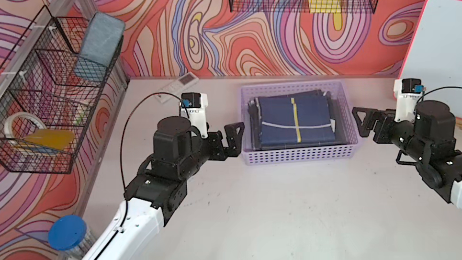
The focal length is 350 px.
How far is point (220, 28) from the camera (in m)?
1.122
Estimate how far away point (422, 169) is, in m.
0.626
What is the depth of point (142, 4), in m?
1.045
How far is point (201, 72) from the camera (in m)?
1.230
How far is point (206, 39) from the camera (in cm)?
114.9
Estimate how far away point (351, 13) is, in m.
1.089
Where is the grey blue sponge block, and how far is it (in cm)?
(104, 34), 82.2 cm
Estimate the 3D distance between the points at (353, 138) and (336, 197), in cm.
17.7
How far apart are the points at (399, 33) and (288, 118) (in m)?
0.465
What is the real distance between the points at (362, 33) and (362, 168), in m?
0.440
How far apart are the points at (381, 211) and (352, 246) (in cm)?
12.9
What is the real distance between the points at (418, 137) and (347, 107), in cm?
40.1
